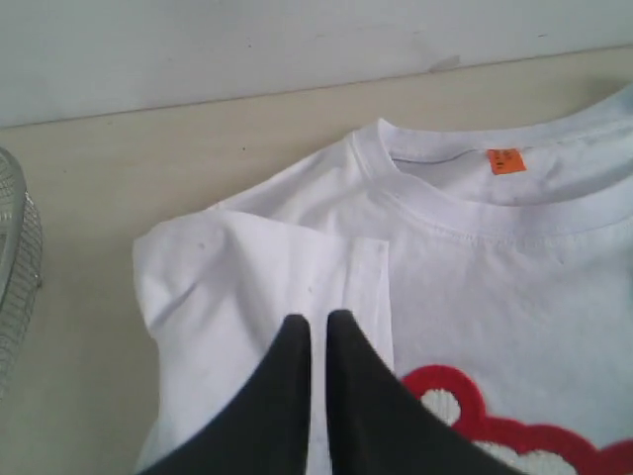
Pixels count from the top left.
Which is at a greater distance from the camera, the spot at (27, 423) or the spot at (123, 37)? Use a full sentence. Comparing the spot at (123, 37) and the spot at (27, 423), the more distant object is the spot at (123, 37).
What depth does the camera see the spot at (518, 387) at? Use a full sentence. The depth of the spot at (518, 387) is 8.6 inches.
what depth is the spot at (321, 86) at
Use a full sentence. The estimated depth of the spot at (321, 86) from the camera is 14.8 inches.
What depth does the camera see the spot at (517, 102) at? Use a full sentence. By my estimate, the spot at (517, 102) is 12.2 inches from the camera.
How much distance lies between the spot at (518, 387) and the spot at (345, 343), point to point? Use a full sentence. From the spot at (518, 387) to the spot at (345, 343) it is 6.1 inches.
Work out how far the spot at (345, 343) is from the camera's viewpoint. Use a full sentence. The depth of the spot at (345, 343) is 3.9 inches.
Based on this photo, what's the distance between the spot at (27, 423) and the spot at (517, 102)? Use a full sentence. Going straight from the spot at (27, 423) to the spot at (517, 102) covers 14.4 inches.
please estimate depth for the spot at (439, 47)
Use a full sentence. From the viewpoint of this photo, the spot at (439, 47) is 13.2 inches away.
